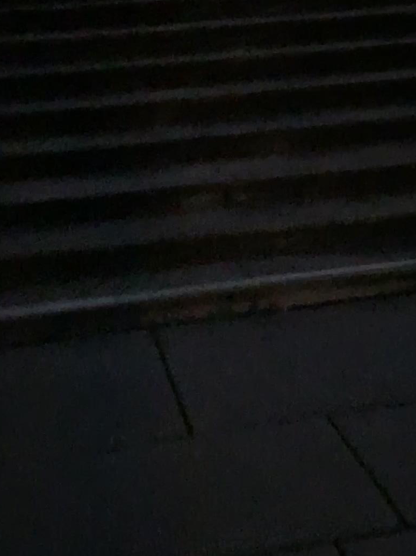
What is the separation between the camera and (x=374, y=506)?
224 centimetres

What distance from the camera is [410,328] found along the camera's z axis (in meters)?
3.35

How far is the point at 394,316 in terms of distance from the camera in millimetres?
3474

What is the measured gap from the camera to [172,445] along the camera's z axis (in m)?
2.55

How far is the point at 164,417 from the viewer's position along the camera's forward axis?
271cm

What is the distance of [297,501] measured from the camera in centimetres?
227

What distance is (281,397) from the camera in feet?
9.29
